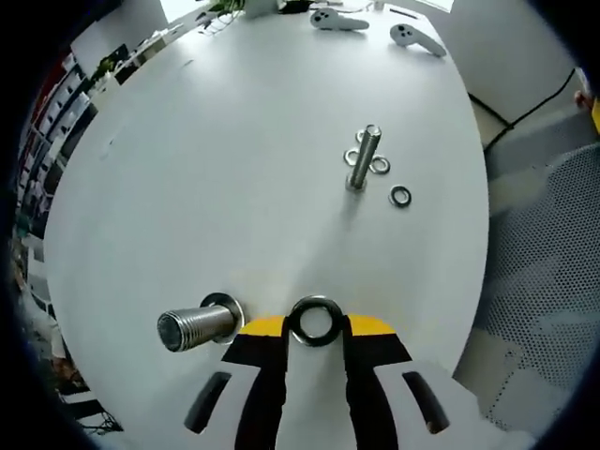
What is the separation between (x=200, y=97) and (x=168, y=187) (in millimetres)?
155

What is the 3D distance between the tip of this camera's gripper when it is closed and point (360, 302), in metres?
0.038

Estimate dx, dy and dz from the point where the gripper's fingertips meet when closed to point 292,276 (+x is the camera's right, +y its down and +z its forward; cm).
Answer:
(-1.2, -1.7, 1.5)

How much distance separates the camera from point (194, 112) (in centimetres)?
19.9

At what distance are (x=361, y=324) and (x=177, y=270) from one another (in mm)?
152

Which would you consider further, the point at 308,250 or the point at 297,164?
the point at 297,164

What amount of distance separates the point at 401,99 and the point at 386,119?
0.055 metres

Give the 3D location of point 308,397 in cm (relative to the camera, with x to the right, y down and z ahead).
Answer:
(-0.3, 13.0, 11.2)

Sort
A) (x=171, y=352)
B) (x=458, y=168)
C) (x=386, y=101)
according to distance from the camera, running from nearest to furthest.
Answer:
(x=171, y=352) → (x=458, y=168) → (x=386, y=101)

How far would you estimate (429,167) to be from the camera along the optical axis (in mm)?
162

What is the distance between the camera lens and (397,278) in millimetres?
136

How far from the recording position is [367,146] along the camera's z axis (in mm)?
104

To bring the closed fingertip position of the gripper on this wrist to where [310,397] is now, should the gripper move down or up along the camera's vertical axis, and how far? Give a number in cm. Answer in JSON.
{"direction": "down", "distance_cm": 7.9}

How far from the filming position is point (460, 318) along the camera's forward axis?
0.402 feet

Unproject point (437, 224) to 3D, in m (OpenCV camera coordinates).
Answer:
(0.106, -0.004, 0.146)

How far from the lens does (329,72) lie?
8.31 inches

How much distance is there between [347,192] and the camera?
0.509 feet

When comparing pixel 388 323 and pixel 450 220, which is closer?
pixel 388 323

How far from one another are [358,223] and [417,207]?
0.055 meters

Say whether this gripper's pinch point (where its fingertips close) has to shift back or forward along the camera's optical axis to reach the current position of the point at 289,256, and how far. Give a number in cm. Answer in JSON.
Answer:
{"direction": "forward", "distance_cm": 1.9}

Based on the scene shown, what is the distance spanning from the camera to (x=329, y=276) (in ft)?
0.454

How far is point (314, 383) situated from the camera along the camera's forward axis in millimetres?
116

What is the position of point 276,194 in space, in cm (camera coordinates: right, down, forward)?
(-2.9, -2.8, 15.7)

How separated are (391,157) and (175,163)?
225 millimetres

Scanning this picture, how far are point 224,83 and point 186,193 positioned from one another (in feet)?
0.623

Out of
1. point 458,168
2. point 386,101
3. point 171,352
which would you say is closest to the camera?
point 171,352

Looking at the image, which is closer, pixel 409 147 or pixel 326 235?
pixel 326 235
